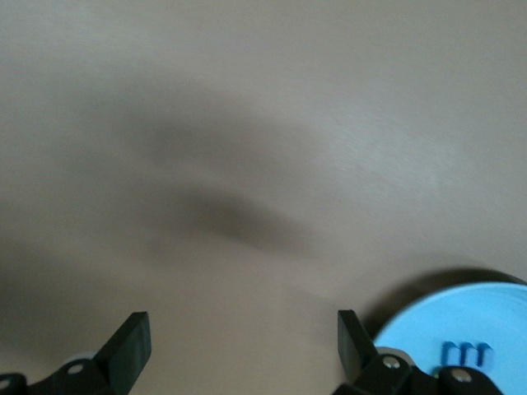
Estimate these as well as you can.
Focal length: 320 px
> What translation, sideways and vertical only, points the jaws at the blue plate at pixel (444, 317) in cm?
15.8 right, 4.7 down
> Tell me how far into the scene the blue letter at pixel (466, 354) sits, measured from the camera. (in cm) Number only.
25.7
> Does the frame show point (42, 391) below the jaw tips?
yes
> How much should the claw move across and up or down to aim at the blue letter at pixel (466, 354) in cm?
17.6 right, 7.8 down
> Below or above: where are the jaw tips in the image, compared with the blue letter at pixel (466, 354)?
above
